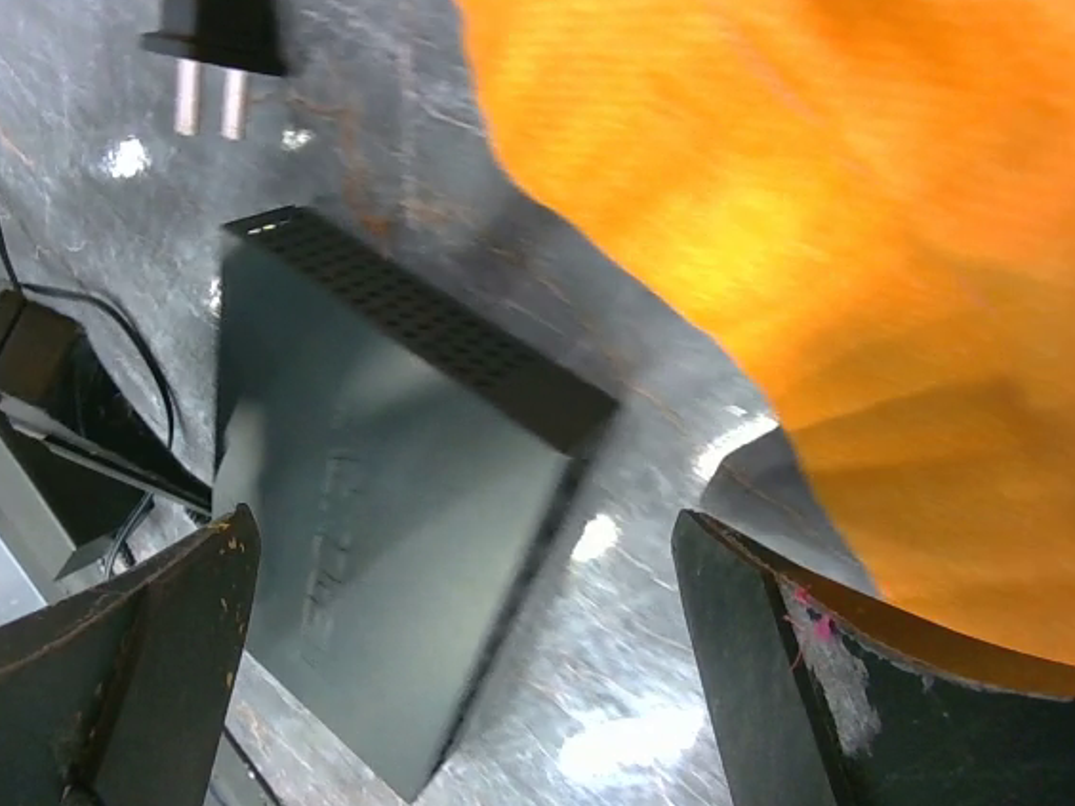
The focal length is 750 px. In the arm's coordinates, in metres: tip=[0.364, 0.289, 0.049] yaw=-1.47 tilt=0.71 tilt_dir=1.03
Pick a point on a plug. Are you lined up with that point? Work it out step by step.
Plug: at (218, 14)
Going straight down, the gripper lands at: (501, 504)
Error right in the image ≈ -0.077 m
Error up in the image ≈ 0.095 m
Image right, in the arm's axes = (cos(yaw), sin(yaw)) = (cos(-1.47), sin(-1.47)) = (0.101, -0.995)
Image up, in the arm's axes = (-sin(yaw), cos(yaw)) = (0.995, 0.101)
Move = error right · image right + error up · image up = -0.077 · (0.101, -0.995) + 0.095 · (0.995, 0.101) = (0.087, 0.086) m
Target = tip + move = (0.364, 0.289) + (0.087, 0.086) = (0.451, 0.375) m
Length of the move = √(0.087² + 0.086²) = 0.122 m
Lined up (within 0.02 m)? 0.122 ≥ 0.02, so no
